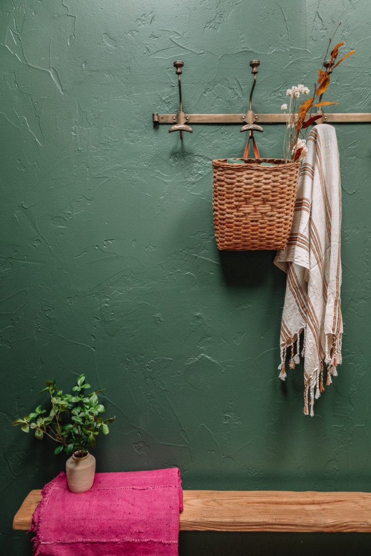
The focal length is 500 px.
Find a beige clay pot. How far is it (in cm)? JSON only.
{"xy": [80, 473], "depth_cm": 133.0}
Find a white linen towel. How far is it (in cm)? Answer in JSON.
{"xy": [314, 268], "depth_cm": 135.2}
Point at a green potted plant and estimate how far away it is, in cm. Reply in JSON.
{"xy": [70, 429], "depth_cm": 133.7}
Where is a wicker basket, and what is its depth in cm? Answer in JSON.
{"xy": [254, 203], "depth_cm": 124.5}
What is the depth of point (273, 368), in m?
1.463
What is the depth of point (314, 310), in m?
1.352
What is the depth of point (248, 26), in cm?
139.6
